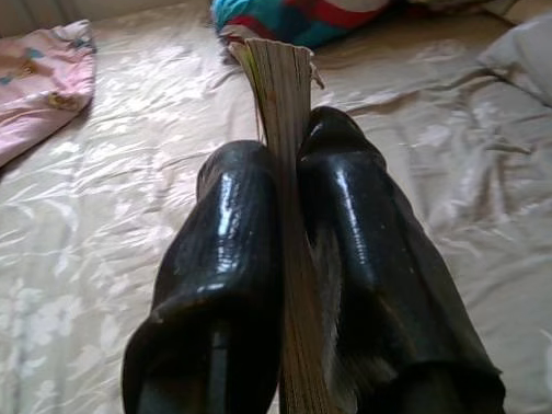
measured depth of the point at column 458, row 115: 31.0 inches.
depth reading for the point at column 429, row 377: 2.8 inches.
d_depth(the point at column 360, row 104, the point at column 551, row 187): 8.3 inches.
proximity winner the point at column 512, row 60 vs the point at column 369, row 154: The point at column 369, row 154.
the point at column 369, row 154 ↔ the point at column 551, row 187 distance: 26.1 inches.
the point at column 114, row 139 distance from lens: 33.2 inches.
distance the point at column 360, row 104 to the point at column 429, row 377: 32.0 inches.
the point at column 458, row 115 / the point at column 512, row 60 distance: 6.4 inches.
